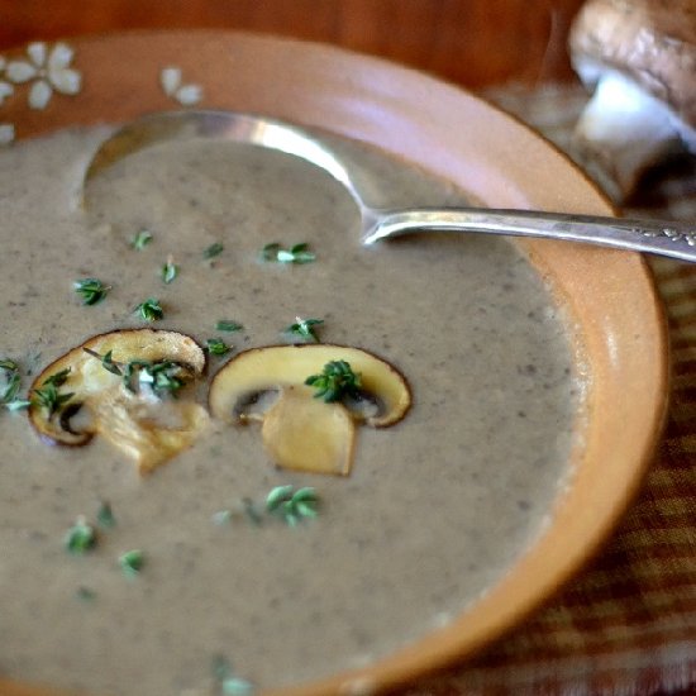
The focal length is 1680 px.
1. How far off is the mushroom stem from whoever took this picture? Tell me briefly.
Estimated at 38.1cm.
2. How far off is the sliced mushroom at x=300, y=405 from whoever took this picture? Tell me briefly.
Estimated at 30.9cm.
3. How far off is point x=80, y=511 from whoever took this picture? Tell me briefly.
Estimated at 29.5cm.
